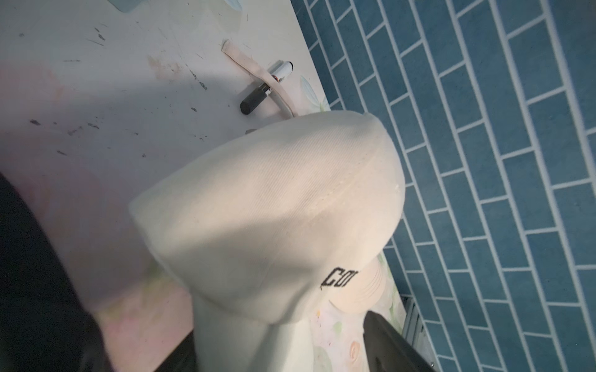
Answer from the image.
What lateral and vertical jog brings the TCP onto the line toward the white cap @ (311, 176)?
0.009 m to the right; 0.056 m up

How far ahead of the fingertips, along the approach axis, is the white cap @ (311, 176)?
0.023 m

